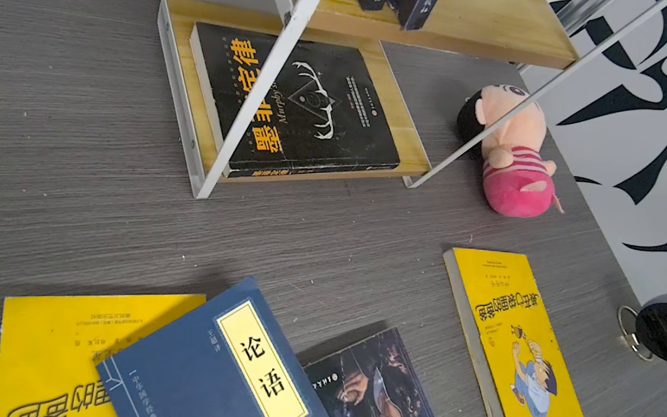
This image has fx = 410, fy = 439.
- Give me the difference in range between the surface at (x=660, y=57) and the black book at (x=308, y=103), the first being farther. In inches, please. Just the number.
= 14.0
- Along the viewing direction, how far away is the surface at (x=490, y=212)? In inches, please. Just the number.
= 24.5
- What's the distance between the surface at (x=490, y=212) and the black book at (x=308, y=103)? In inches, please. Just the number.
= 12.9
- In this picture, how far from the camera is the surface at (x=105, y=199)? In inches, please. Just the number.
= 12.5
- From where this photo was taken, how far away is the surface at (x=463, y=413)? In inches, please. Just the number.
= 17.5
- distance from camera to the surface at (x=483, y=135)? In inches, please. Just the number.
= 18.0
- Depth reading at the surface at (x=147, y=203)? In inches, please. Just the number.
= 13.3
